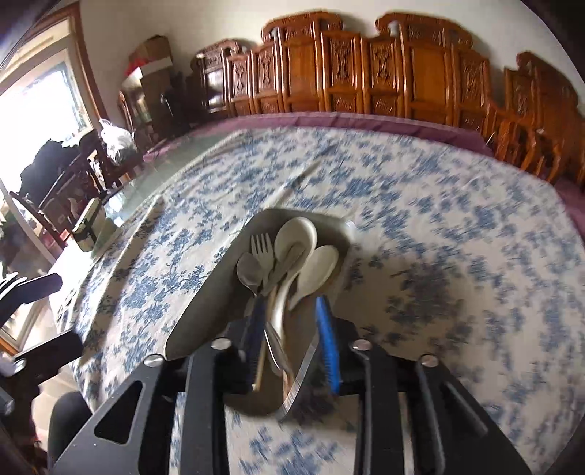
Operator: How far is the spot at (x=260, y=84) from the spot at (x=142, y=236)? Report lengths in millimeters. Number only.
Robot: 1297
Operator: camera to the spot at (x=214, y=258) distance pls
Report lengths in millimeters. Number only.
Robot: 305
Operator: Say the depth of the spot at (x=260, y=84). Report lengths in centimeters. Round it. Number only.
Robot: 116
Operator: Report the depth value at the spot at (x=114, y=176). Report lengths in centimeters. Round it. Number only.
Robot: 118
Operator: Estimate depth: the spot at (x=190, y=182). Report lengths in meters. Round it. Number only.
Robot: 0.50
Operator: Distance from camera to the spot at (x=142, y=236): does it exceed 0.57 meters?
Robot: no
